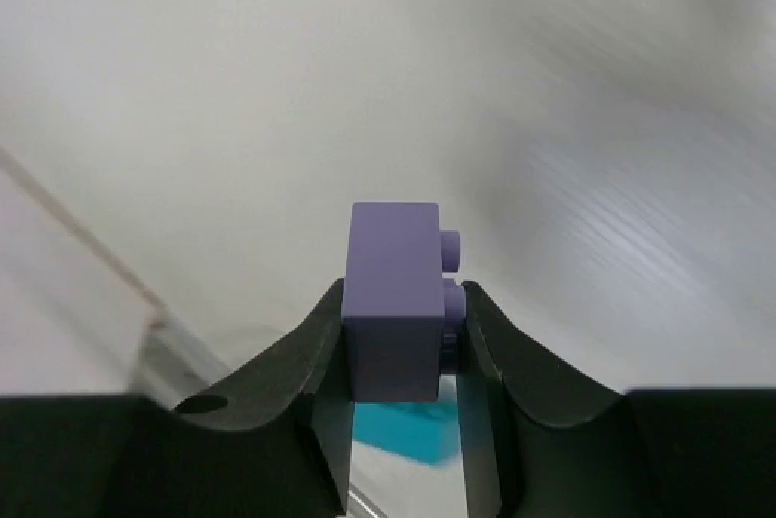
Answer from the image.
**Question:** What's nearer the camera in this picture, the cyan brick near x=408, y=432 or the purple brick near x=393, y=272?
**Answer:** the purple brick

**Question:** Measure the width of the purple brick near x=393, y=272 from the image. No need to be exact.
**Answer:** 1 inch

